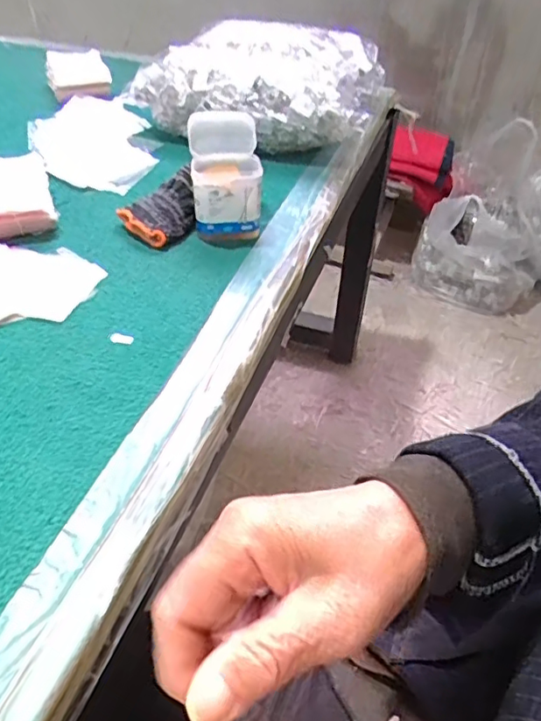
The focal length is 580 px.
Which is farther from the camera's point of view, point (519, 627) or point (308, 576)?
point (519, 627)

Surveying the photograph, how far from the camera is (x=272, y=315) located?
48.0 cm

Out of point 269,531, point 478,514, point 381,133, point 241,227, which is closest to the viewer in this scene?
point 269,531

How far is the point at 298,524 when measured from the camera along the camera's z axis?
21.7 cm

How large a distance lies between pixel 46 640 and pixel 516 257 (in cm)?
137.1

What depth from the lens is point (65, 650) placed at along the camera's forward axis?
0.281m

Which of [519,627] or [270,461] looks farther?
[270,461]

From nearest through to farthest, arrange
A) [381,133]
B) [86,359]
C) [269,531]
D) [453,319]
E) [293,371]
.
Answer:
[269,531], [86,359], [381,133], [293,371], [453,319]

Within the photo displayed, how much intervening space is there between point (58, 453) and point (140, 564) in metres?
0.091

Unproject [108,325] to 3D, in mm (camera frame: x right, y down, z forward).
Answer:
(-131, -29, 464)

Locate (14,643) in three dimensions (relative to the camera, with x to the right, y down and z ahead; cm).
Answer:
(-12.6, 13.9, 28.3)

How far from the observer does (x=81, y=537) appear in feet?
1.069

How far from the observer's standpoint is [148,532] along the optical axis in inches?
13.13

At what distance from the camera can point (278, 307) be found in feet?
1.616

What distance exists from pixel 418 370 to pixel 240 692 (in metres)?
1.193

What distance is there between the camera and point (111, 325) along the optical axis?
0.464 m

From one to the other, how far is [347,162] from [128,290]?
1.170 ft

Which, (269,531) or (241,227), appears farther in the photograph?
(241,227)

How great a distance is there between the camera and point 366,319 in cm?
145.0

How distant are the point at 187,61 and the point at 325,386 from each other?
2.365 ft

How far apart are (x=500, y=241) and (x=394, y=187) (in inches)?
11.82

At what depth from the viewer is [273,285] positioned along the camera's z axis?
1.677 feet

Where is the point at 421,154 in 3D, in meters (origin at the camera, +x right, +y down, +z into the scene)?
(0.354, -0.483, 1.347)
